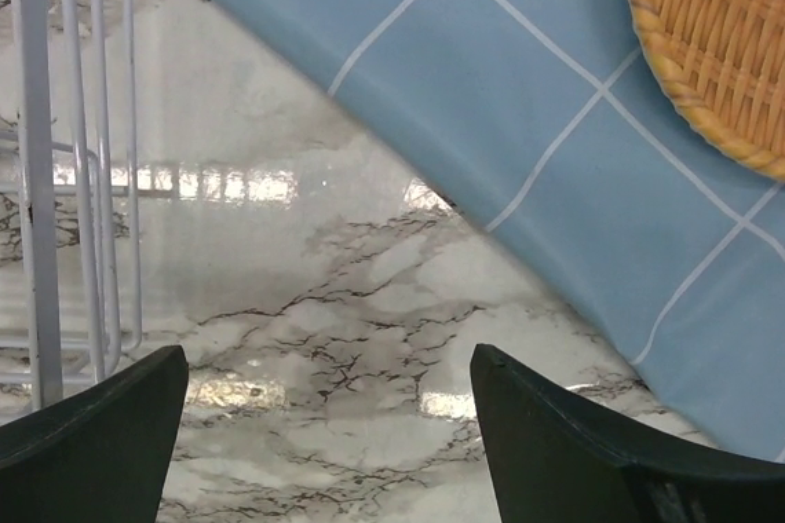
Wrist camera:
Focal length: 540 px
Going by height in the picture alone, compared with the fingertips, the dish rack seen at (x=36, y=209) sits higher.
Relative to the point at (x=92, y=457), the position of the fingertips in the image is higher.
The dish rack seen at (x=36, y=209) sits 0.079 meters from the gripper's fingertips.
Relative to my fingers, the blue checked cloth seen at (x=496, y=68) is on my right.
